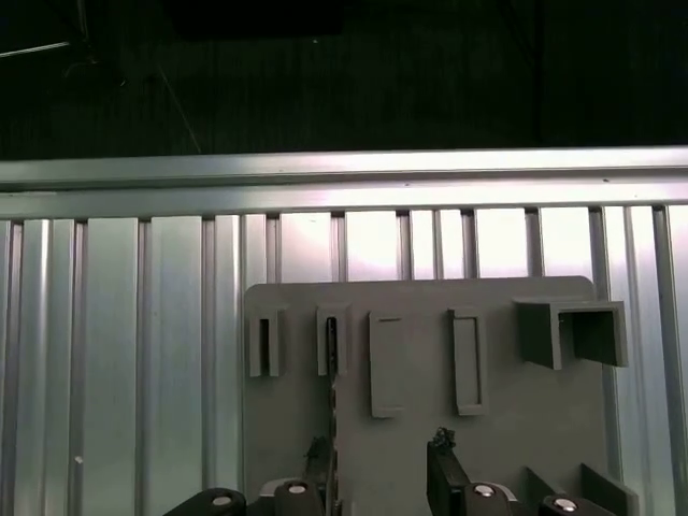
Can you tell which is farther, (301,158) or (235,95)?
(235,95)

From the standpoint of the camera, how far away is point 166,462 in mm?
248

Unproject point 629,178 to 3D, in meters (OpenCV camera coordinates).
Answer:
(0.179, -0.053, 0.262)

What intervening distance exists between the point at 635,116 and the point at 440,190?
1086mm

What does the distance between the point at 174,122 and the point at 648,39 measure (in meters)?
1.213

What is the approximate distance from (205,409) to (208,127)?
0.917 m

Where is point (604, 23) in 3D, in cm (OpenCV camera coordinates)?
(67.0, -61.6, 107.6)

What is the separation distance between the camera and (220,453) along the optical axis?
0.249 m

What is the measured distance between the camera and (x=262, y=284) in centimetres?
24.7

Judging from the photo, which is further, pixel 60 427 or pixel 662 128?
pixel 662 128

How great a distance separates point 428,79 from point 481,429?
97.9cm

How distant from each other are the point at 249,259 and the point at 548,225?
0.183 metres

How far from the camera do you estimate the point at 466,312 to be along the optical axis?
0.781 ft

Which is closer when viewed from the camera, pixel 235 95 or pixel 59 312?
pixel 59 312

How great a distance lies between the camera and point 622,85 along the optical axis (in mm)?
1058

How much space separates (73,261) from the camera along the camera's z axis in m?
0.253

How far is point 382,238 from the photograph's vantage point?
25.7 cm

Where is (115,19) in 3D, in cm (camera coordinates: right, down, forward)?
(-56.1, -60.4, 104.2)

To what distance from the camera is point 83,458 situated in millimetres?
247

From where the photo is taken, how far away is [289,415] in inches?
9.63

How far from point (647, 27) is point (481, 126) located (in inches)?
20.58
